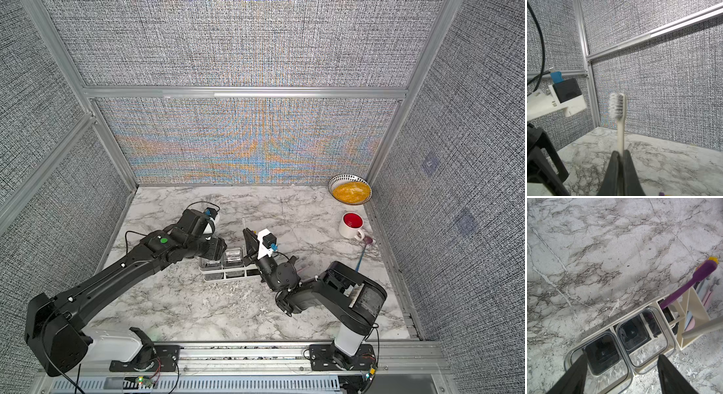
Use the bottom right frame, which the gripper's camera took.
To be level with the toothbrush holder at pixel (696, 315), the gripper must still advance 10.0 cm.
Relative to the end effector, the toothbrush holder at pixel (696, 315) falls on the right.
